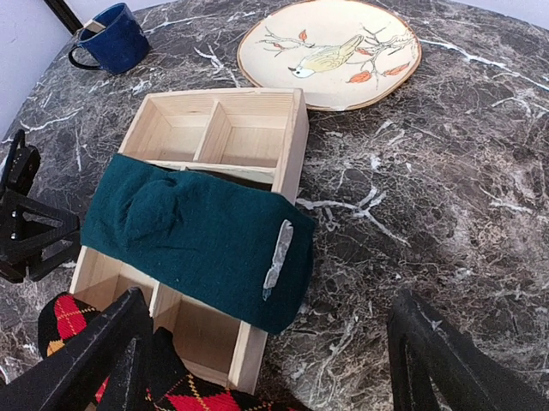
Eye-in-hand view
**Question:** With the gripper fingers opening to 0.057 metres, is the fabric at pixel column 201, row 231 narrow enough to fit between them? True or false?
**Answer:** False

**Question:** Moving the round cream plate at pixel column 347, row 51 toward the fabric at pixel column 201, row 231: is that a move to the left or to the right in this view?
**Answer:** left

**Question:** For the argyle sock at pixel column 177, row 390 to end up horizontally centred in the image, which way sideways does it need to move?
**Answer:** right

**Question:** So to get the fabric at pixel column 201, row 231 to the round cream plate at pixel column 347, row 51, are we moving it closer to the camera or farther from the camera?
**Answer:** farther

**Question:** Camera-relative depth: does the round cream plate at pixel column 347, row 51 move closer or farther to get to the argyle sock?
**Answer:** closer

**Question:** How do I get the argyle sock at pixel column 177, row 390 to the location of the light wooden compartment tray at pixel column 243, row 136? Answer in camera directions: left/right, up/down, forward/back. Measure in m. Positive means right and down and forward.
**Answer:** 0.026, -0.169, 0.146

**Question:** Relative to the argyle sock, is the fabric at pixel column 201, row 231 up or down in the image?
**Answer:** up

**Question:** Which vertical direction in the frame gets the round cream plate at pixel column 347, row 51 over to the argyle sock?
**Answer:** down

